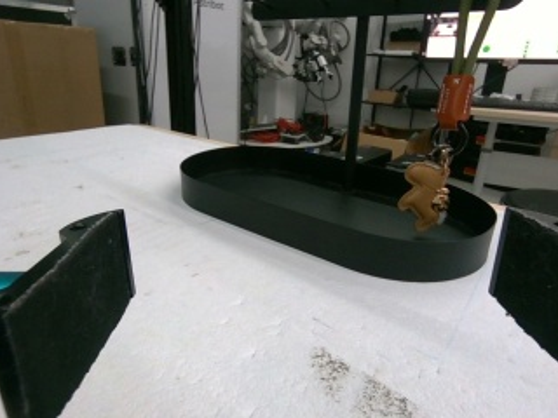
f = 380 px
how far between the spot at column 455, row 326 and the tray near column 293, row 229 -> about 12.3 centimeters
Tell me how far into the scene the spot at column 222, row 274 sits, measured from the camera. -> about 24.5 centimeters
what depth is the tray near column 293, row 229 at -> about 28.0 centimeters
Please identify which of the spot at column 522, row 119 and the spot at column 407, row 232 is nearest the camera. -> the spot at column 407, row 232
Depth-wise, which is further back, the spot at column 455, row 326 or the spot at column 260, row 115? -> the spot at column 260, row 115
